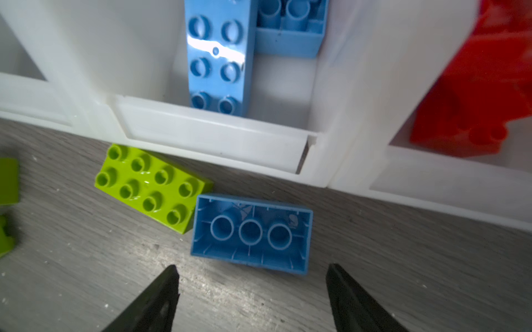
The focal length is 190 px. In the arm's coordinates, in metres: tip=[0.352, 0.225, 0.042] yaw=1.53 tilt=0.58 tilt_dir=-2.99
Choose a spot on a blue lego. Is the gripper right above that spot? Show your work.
Blue lego: pixel (250, 232)
Going straight down, the gripper lands at: (254, 267)
Offset right in the image ~ -0.003 m
Offset up in the image ~ 0.016 m
Image right, in the arm's axes = (cos(yaw), sin(yaw)) = (cos(1.53), sin(1.53)) = (0.041, 0.999)
Image up, in the arm's axes = (-sin(yaw), cos(yaw)) = (-0.999, 0.041)
Move = offset right * image right + offset up * image up = -0.003 * (0.041, 0.999) + 0.016 * (-0.999, 0.041) = (-0.016, -0.002) m
Target = tip + move = (0.352, 0.225) + (-0.016, -0.002) = (0.336, 0.223) m
Length of the move = sqrt((-0.016)**2 + (-0.002)**2) = 0.016 m
Lined up (within 0.02 m)? 0.016 < 0.02, so yes
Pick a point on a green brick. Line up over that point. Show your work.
Green brick: pixel (139, 178)
Going straight down, the gripper lands at: (254, 267)
Offset right in the image ~ -0.069 m
Offset up in the image ~ 0.045 m
Image right, in the arm's axes = (cos(yaw), sin(yaw)) = (cos(1.53), sin(1.53)) = (0.041, 0.999)
Image up, in the arm's axes = (-sin(yaw), cos(yaw)) = (-0.999, 0.041)
Move = offset right * image right + offset up * image up = -0.069 * (0.041, 0.999) + 0.045 * (-0.999, 0.041) = (-0.048, -0.067) m
Target = tip + move = (0.352, 0.225) + (-0.048, -0.067) = (0.304, 0.158) m
Length of the move = sqrt((-0.048)**2 + (-0.067)**2) = 0.082 m
Already lined up (within 0.02 m)? 0.082 >= 0.02, so no
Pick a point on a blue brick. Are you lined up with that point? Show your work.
Blue brick: pixel (289, 36)
Going straight down, the gripper lands at: (254, 267)
Offset right in the image ~ 0.021 m
Offset up in the image ~ 0.119 m
Image right, in the arm's axes = (cos(yaw), sin(yaw)) = (cos(1.53), sin(1.53)) = (0.041, 0.999)
Image up, in the arm's axes = (-sin(yaw), cos(yaw)) = (-0.999, 0.041)
Move = offset right * image right + offset up * image up = 0.021 * (0.041, 0.999) + 0.119 * (-0.999, 0.041) = (-0.118, 0.026) m
Target = tip + move = (0.352, 0.225) + (-0.118, 0.026) = (0.234, 0.251) m
Length of the move = sqrt((-0.118)**2 + 0.026**2) = 0.121 m
Lined up (within 0.02 m)? 0.121 >= 0.02, so no
